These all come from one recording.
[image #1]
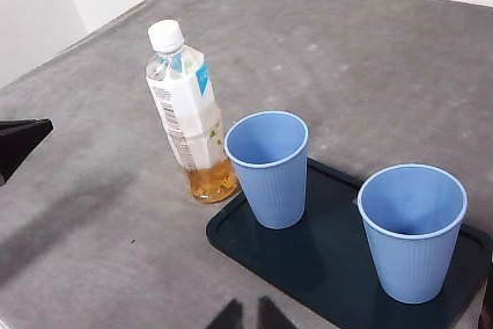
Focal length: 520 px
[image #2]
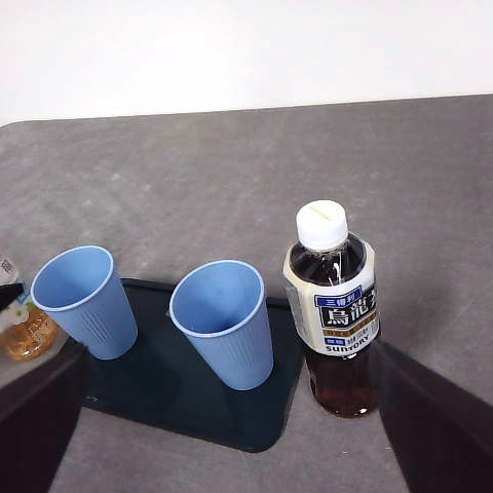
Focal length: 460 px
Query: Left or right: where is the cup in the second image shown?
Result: left
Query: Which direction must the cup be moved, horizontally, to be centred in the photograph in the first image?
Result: left
